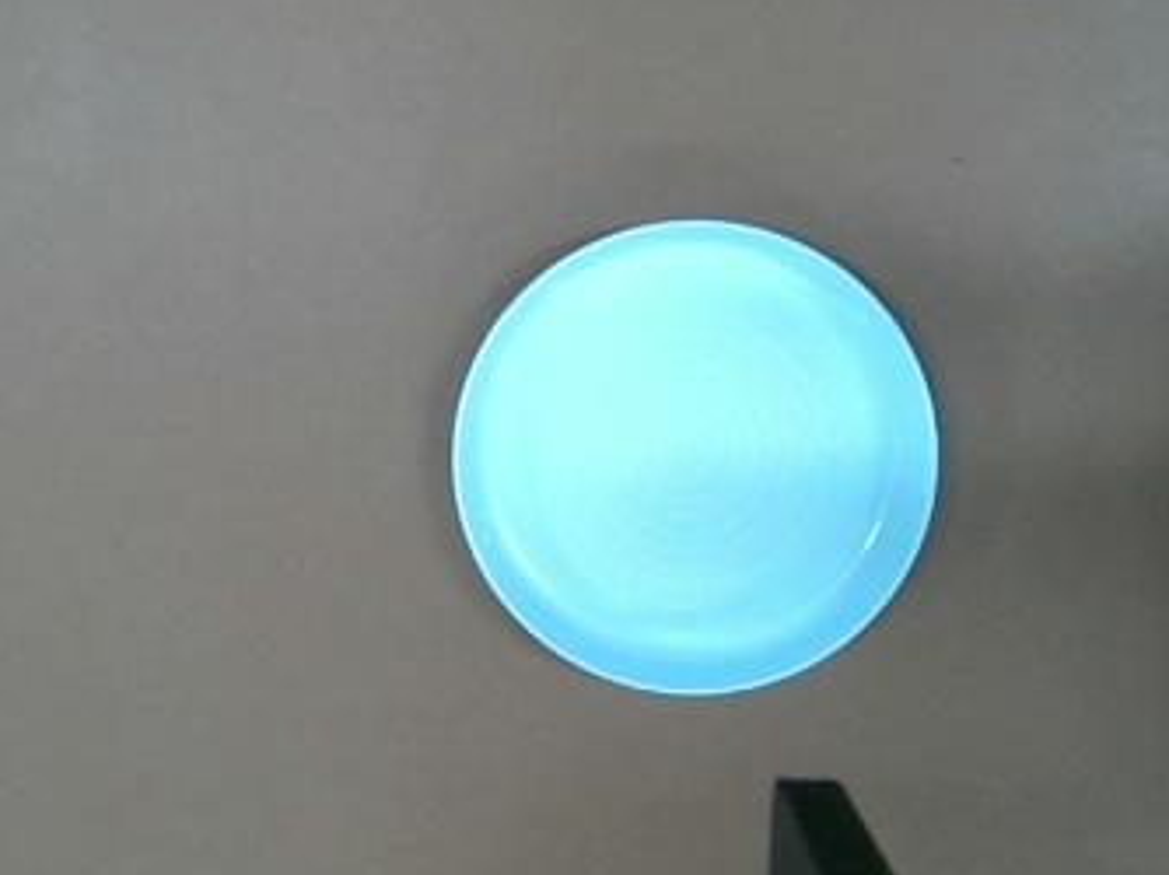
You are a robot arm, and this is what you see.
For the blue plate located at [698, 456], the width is 0.185 m.
